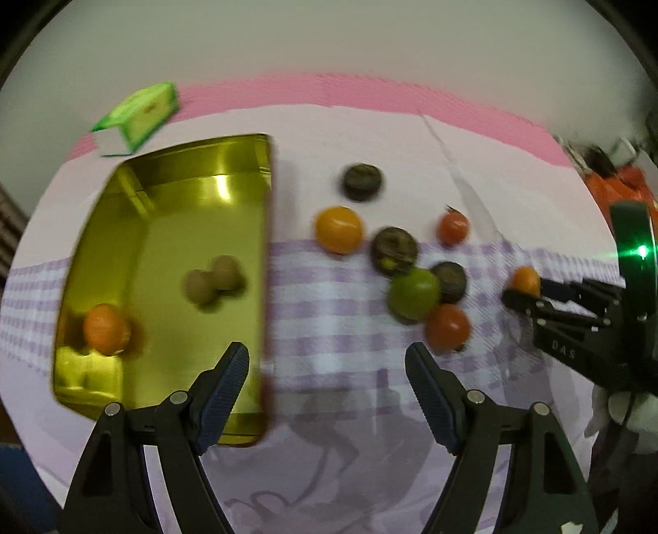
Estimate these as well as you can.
If this photo were mirrored left-to-right, would the small red tomato seen at (453, 229) then appear to the right of the orange fruit seen at (339, 226)?
=> No.
An instruction says 'move ___ from the small red tomato seen at (453, 229) to reach the orange fruit seen at (339, 226)' in the camera's view. Which word would make it wrong, right or left?
=> Right.
